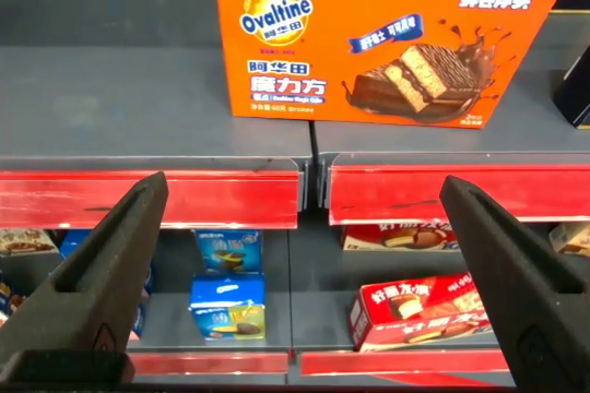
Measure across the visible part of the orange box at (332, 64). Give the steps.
Actual span ≈ 16.9 cm
Edge pixels: (226, 64), (518, 64)
Span in the image = 518 − 226 = 292 px
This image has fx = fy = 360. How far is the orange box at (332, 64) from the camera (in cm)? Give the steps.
Distance = focal length × actual span ÷ span in the image = 360 × 16.9 ÷ 292 = 20.8 cm
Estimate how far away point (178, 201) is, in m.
0.233
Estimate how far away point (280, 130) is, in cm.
24.2
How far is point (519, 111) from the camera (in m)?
0.254
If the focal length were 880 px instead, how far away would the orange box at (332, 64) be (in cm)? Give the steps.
Distance = focal length × actual span ÷ span in the image = 880 × 16.9 ÷ 292 = 50.9 cm
